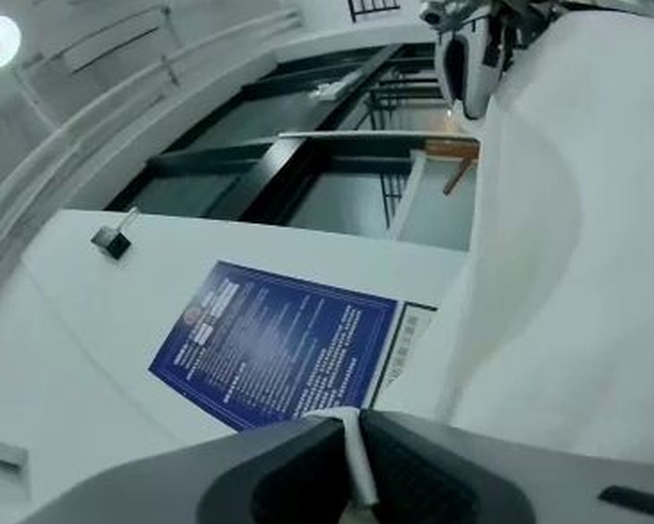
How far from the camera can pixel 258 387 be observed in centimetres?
43.3

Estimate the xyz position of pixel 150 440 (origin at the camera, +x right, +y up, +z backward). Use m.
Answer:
(-0.356, -0.342, -0.427)

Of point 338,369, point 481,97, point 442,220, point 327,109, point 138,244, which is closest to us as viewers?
point 481,97

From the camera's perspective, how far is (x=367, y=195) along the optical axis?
4.382 feet

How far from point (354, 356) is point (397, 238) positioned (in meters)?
0.723

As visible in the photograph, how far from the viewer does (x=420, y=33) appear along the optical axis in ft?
8.878

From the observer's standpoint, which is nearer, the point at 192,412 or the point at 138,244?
the point at 192,412

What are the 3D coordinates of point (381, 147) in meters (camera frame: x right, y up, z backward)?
(0.292, 0.640, -1.429)

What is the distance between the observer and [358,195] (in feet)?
4.446

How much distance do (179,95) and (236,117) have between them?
75.3cm

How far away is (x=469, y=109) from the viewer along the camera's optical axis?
9.68 inches

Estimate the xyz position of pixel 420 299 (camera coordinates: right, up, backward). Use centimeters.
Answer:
(16.3, -6.5, -45.1)

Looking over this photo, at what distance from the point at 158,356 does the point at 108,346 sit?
0.235 m

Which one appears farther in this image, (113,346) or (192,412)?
(113,346)

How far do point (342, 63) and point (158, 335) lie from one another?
13.006 ft

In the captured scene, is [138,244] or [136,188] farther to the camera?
[136,188]

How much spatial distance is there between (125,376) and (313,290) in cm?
49.8

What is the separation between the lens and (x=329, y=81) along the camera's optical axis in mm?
2821

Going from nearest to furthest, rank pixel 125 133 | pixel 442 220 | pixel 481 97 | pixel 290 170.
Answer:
pixel 481 97
pixel 442 220
pixel 290 170
pixel 125 133

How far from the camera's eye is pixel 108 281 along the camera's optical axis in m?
0.806

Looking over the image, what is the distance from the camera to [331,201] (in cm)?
138.5

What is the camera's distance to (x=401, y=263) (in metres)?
0.512

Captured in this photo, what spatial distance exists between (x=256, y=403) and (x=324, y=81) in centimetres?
337.5
